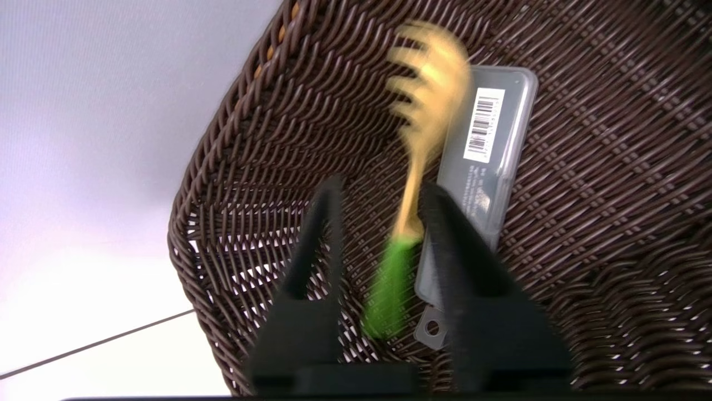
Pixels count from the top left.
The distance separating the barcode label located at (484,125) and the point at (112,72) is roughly 16 cm.
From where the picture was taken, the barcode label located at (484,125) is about 17 cm away.
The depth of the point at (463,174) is 18 cm.
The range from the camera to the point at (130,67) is 14 cm.
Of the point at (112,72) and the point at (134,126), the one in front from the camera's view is the point at (112,72).
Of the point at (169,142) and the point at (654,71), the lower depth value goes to the point at (654,71).
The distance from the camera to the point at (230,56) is 16 cm.
